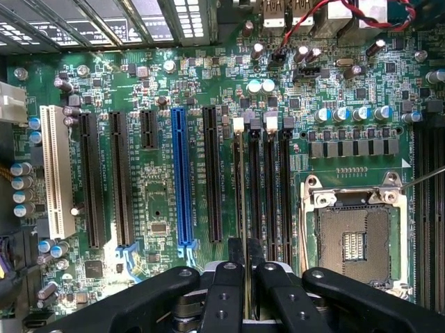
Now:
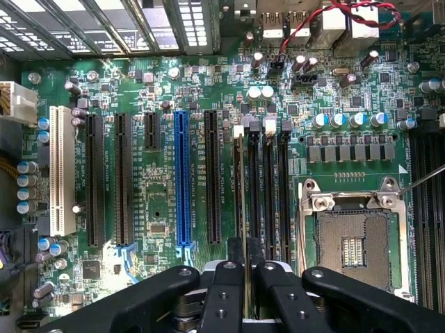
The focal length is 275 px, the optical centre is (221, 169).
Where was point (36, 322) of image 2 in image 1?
[42, 321]
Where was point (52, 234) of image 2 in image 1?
[52, 238]
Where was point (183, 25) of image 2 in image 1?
[178, 17]
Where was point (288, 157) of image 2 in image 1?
[290, 153]
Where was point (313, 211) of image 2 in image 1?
[315, 208]
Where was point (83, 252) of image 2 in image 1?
[85, 252]
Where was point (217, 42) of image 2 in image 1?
[214, 32]
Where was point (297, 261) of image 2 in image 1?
[299, 257]
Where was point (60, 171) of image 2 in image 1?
[56, 173]
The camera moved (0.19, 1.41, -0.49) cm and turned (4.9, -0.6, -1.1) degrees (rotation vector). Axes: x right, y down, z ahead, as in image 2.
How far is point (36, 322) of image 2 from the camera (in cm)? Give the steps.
In image 1: (42, 321)
Lens distortion: small
With the camera's turn undone = (42, 321) rotated by (-4.9, 0.6, 1.1) degrees = (34, 348)
Shift in y = 348 - 322 = 26 px
Pixels from centre = 348 - 169 = 179 px
Depth = (focal length * move down - pixels from centre * move ahead) / shift = (275 * 1.41 - 179 * (-0.49)) / 26 = (387.75 - (-87.71)) / 26 = 475.46 / 26 = 18.3 cm
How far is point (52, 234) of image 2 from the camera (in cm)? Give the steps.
In image 1: (52, 238)
Lens distortion: small
With the camera's turn undone = (52, 238) rotated by (-4.9, 0.6, 1.1) degrees = (50, 260)
Shift in y = 260 - 234 = 26 px
Pixels from centre = 260 - 169 = 91 px
Depth = (focal length * move down - pixels from centre * move ahead) / shift = (275 * 1.41 - 91 * (-0.49)) / 26 = (387.75 - (-44.59)) / 26 = 432.34 / 26 = 16.6 cm
